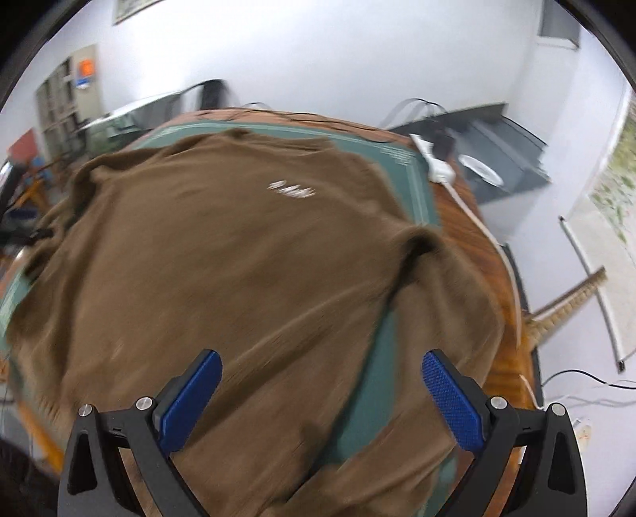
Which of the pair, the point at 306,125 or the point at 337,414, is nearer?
the point at 337,414

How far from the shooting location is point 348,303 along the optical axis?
22.7 centimetres

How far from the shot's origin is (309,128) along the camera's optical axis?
1.788 feet

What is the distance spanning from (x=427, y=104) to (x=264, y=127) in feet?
5.526

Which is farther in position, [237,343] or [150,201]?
[150,201]

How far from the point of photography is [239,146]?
1.276 ft

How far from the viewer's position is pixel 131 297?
0.666 feet

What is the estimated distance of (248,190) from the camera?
0.323 metres

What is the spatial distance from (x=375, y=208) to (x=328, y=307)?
0.514ft

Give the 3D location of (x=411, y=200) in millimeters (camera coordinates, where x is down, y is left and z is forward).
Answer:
(-135, -151, 381)

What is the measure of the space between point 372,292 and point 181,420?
19.5 centimetres

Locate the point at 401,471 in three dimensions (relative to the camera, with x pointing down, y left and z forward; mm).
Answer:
(140, -58, 131)

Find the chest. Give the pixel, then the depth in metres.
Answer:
[290,190], 0.329 metres

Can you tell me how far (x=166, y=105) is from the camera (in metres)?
1.538

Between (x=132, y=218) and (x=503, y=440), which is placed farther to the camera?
(x=132, y=218)

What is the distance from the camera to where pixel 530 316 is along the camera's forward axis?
0.777 metres

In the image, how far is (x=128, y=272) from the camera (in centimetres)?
22.0

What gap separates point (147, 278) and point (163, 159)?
305 mm
